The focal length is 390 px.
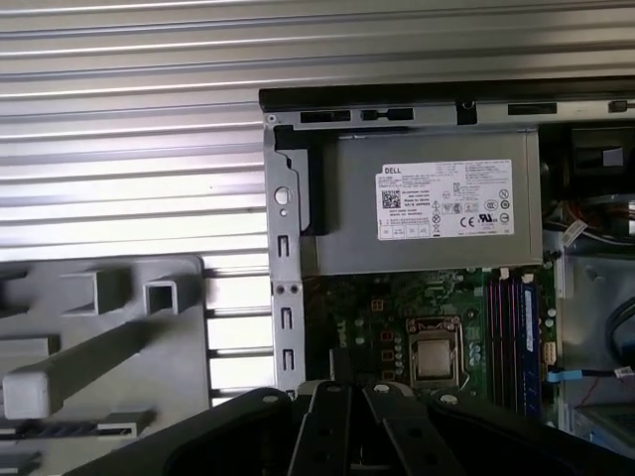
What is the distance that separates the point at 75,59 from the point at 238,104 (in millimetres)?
164

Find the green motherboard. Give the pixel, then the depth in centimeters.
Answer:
[381, 302], 36.0 centimeters

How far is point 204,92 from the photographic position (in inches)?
14.71

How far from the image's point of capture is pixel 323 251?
221 mm

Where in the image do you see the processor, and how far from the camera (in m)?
(437, 357), 0.360 m

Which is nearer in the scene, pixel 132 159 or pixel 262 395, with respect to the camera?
pixel 262 395

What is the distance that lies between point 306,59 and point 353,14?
62mm

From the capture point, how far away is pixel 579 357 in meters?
0.382

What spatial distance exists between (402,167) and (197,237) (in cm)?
22.9

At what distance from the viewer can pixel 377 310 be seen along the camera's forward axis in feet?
1.190

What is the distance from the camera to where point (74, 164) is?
377 millimetres

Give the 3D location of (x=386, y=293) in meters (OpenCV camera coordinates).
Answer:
(0.063, 0.047, 0.364)

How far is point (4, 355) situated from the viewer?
1.213ft

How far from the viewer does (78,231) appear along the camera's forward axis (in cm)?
37.9

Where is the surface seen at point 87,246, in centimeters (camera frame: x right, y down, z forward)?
(-22.4, 0.4, 37.9)

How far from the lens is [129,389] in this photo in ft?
1.230

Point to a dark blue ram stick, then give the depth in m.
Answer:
(526, 338), 0.348 m

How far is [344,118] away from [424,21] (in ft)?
0.760

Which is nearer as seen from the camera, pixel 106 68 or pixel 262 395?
pixel 262 395

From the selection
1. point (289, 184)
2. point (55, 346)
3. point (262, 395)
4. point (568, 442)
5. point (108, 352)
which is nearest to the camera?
point (568, 442)
